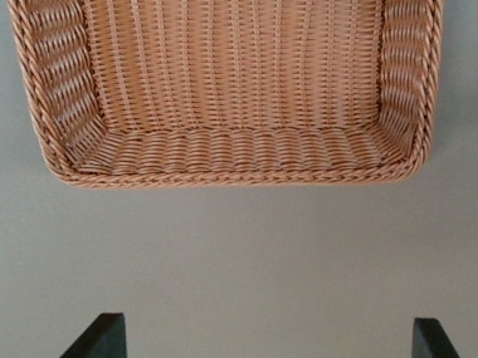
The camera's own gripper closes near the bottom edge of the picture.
What is the lateral distance, with direction, from the gripper tips to the basket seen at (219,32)?
=> I'd say 6.5 cm left.
tcp to the basket along the approach axis, how far
=> Roughly 29.8 cm.
